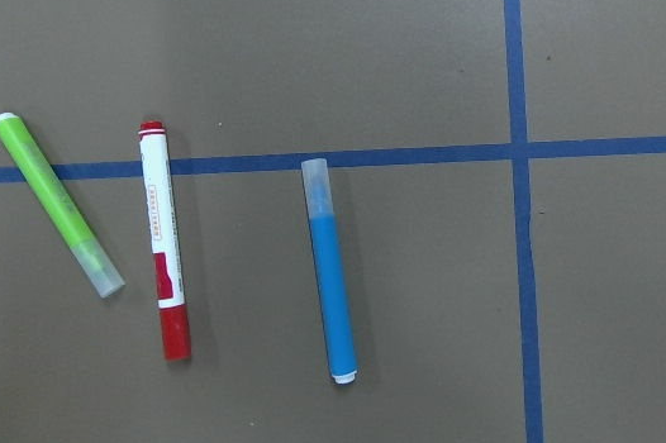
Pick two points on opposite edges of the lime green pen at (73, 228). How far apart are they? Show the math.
Actual span ≈ 13.2 cm
Edge pixels: (0, 113), (113, 291)
Span in the image = √((113 − 0)² + (291 − 113)²) = 211 px
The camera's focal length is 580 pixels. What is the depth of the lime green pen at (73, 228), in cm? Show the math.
Distance = focal length × actual span / span in the image = 580 × 13.2 / 211 = 36.3 cm
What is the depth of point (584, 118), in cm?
35.9
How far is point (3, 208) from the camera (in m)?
0.372
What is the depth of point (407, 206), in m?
0.360
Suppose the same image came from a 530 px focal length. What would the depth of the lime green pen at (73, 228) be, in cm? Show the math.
Distance = focal length × actual span / span in the image = 530 × 13.2 / 211 = 33.2 cm
